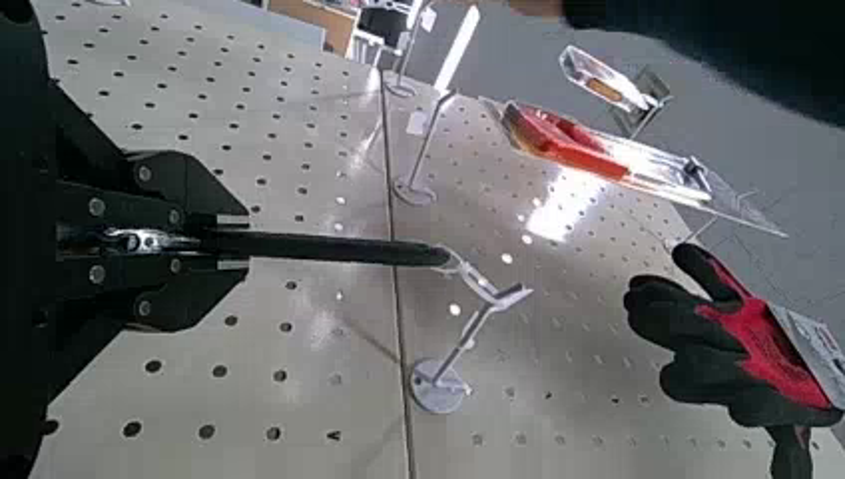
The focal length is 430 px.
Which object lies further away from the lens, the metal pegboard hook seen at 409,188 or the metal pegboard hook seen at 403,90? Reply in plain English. The metal pegboard hook seen at 403,90 is further.
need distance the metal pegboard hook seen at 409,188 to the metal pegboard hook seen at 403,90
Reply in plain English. It comes to 17.1 centimetres.
